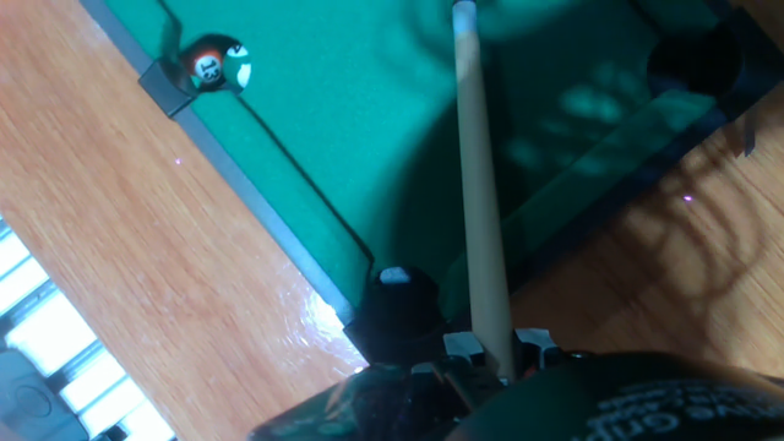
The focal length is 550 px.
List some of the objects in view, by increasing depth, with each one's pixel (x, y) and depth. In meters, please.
- green pool table: [341, 137]; 0.268 m
- striped billiard ball: [237, 59]; 0.291 m
- striped billiard ball: [207, 65]; 0.294 m

